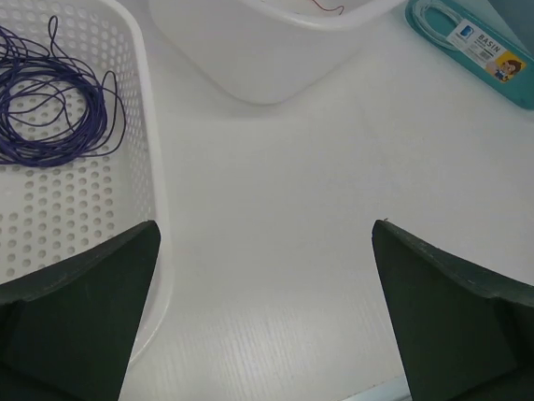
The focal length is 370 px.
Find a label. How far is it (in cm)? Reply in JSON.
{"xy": [483, 50], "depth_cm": 60.1}
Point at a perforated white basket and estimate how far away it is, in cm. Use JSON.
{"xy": [33, 218], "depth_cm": 30.9}
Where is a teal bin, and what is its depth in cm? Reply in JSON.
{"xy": [474, 17], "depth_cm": 57.6}
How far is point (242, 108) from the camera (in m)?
0.443
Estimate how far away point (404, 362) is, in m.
0.117
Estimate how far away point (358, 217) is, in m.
0.417
